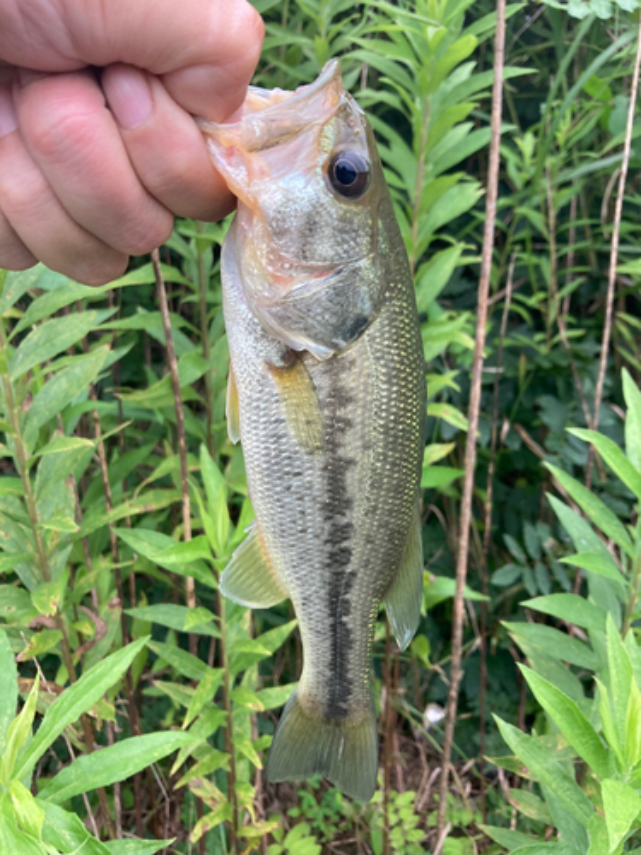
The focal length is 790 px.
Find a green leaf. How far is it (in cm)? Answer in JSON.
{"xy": [111, 765], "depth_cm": 31.6}
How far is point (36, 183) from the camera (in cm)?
31.5
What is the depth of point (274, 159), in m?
0.320
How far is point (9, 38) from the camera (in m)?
0.281
